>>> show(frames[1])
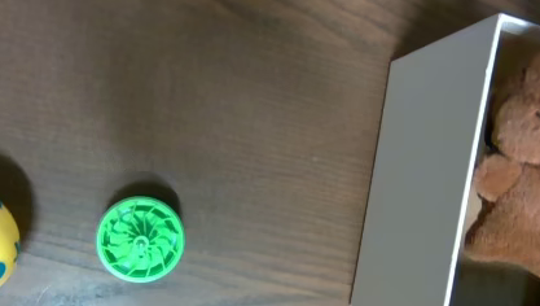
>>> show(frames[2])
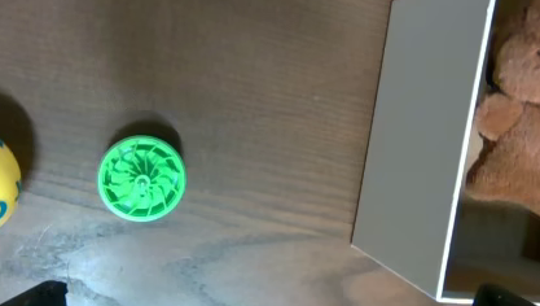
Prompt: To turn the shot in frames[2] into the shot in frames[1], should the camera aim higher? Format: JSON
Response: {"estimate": "yes"}

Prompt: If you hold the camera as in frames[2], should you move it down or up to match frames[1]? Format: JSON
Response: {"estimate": "up"}

